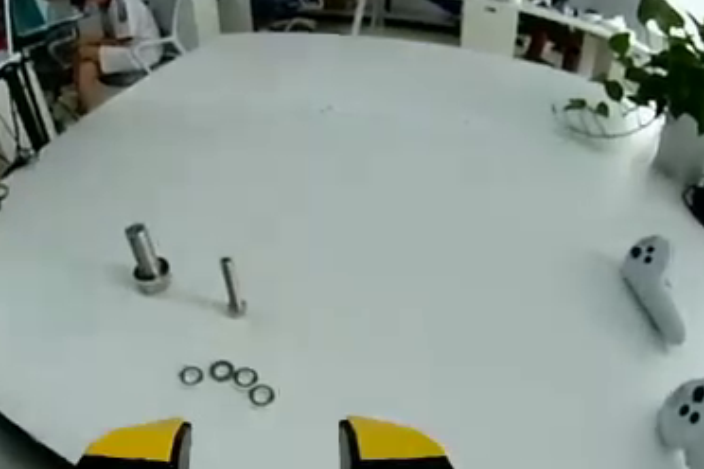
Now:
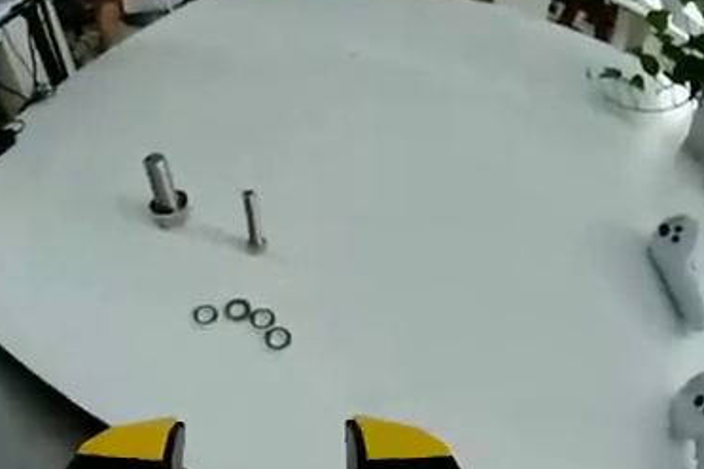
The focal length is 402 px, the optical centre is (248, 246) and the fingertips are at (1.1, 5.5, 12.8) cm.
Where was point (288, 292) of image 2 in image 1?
[270, 351]
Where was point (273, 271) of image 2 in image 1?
[254, 331]
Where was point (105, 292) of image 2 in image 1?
[92, 356]
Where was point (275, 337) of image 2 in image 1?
[259, 394]
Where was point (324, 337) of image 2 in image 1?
[307, 388]
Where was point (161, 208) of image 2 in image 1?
[144, 275]
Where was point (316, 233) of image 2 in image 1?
[294, 293]
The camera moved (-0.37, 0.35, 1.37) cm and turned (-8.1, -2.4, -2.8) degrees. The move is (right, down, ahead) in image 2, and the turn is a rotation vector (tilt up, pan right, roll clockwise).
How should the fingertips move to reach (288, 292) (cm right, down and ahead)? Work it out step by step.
In image 1: (270, 351)
Lens distortion: small
Without the rotation = (270, 351) rotated by (8.1, 2.4, 2.8) degrees = (282, 294)
Disparity in x = 282 - 288 = -6 px, too small to triangulate
Depth ≈ 30.2 cm
Right of the camera = (x - centre x) · depth / focal length = (288 - 248) · 30.2 / 402 = 3.0 cm
Down from the camera = (y - centre y) · depth / focal length = (292 - 246) · 30.2 / 402 = 3.5 cm
Offset = (right, down, depth) - fingertips = (3.0, 3.5, 30.2) - (1.1, 5.5, 12.8) = (1.9, -2.0, 17.4) cm
Between the fingers? no
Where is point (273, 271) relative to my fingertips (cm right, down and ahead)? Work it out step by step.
In image 1: (254, 331)
Lens distortion: small
Without the rotation = (254, 331) rotated by (8.1, 2.4, 2.8) degrees = (268, 274)
Disparity in x = 268 - 273 = -5 px, too small to triangulate
Depth ≈ 31.6 cm
Right of the camera = (x - centre x) · depth / focal length = (273 - 248) · 31.6 / 402 = 2.0 cm
Down from the camera = (y - centre y) · depth / focal length = (271 - 246) · 31.6 / 402 = 2.0 cm
Offset = (right, down, depth) - fingertips = (2.0, 2.0, 31.6) - (1.1, 5.5, 12.8) = (0.9, -3.5, 18.8) cm
Between the fingers? no
